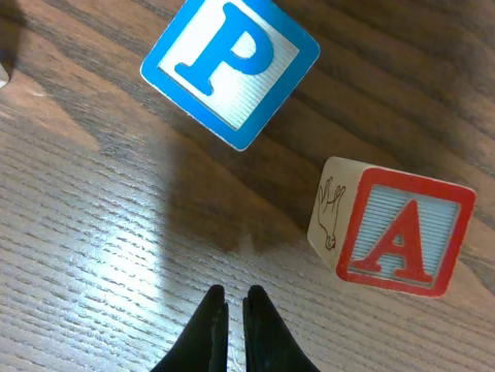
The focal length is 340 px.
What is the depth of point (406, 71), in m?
0.10
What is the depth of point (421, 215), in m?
0.08
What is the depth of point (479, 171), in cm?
10.9
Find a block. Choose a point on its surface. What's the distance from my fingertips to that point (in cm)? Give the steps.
Where the fingertips would meet: at (230, 305), depth ≈ 9.5 cm
Block: at (390, 216), depth ≈ 8.0 cm
Forward = object depth − fingertip depth = 8.0 − 9.5 = -1.5 cm
Right of the fingertips ≈ 3.8 cm
Down from the fingertips ≈ -2.6 cm
Distance = √(forward² + right² + down²) = √((-1.5)² + 3.8² + (-2.6)²) = 4.8 cm
